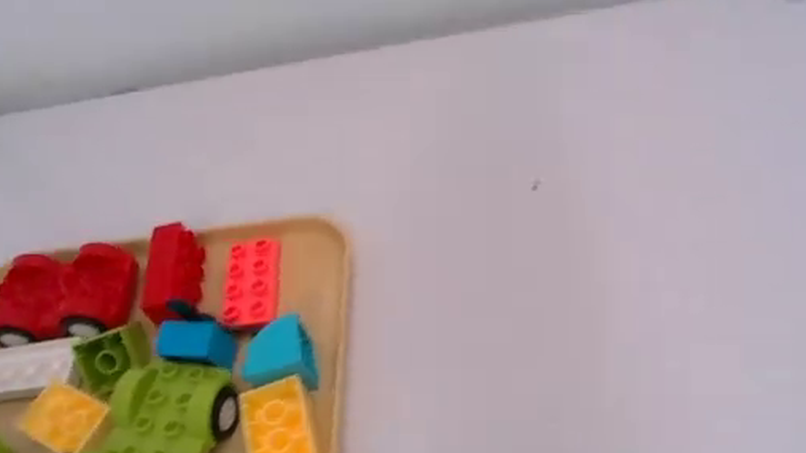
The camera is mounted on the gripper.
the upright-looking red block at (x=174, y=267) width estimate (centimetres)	3.6
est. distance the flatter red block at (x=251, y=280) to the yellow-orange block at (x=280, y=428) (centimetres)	10.9
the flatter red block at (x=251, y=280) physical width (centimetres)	3.6
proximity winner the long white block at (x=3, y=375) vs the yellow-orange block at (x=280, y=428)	yellow-orange block
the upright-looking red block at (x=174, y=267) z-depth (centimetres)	36.7
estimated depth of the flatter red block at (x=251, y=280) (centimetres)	38.0
